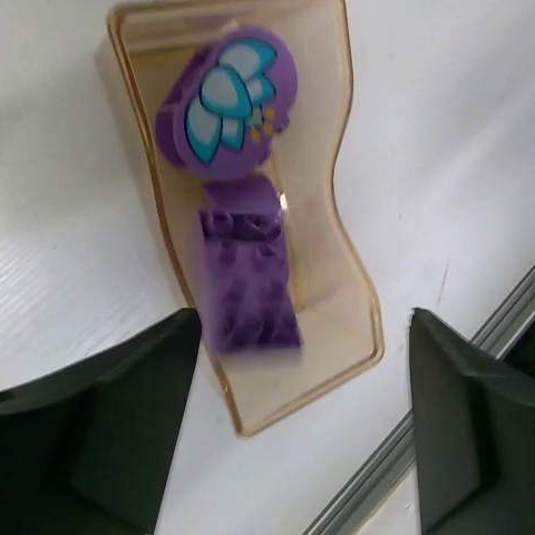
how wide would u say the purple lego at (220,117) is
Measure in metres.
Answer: My estimate is 0.042 metres.
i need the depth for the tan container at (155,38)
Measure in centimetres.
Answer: About 17.9 centimetres.
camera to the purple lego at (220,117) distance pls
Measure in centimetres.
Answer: It's 16.9 centimetres away.
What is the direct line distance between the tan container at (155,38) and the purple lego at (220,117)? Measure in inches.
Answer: Estimated: 1.9 inches.
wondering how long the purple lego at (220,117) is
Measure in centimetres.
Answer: I'd put the purple lego at (220,117) at 6.3 centimetres.
